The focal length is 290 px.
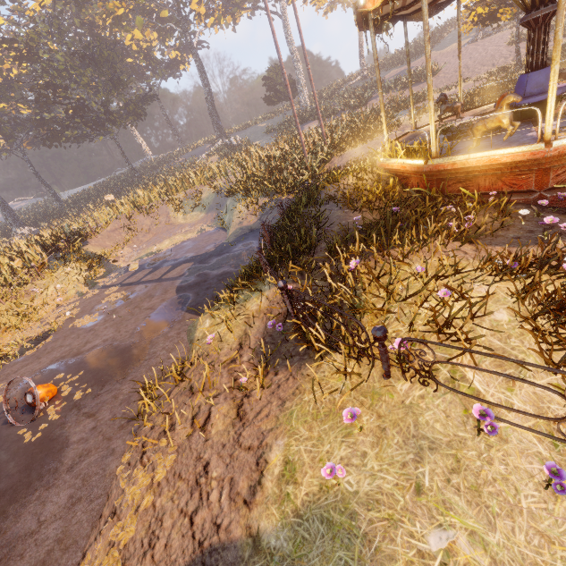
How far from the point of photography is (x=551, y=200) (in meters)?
5.62

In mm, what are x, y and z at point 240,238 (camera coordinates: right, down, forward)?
(-1885, -1959, 12506)

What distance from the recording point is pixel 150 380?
5906 mm

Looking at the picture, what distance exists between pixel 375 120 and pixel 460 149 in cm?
1217

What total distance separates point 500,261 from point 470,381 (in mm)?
2021

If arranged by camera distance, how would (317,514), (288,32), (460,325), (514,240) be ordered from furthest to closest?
(288,32), (514,240), (460,325), (317,514)

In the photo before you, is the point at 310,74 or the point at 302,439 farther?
the point at 310,74

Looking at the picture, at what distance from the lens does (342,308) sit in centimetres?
459

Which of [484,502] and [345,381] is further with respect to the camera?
[345,381]

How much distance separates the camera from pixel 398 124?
1489 centimetres

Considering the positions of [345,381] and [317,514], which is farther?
[345,381]

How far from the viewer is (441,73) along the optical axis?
81.1 ft

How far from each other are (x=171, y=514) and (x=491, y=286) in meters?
4.98

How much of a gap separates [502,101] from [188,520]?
8.52 m

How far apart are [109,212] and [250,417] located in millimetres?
23778

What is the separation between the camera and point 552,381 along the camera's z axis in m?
2.85

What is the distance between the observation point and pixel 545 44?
6.74 meters

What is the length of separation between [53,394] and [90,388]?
38.3 inches

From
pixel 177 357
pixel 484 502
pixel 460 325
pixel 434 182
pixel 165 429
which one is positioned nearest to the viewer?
pixel 484 502

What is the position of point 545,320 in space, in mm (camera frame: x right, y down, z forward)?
(2898, 413, 3162)

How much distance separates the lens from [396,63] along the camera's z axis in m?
37.9

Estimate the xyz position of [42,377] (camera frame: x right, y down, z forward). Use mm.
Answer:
(-6287, 2472, 7456)

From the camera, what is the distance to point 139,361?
665 centimetres
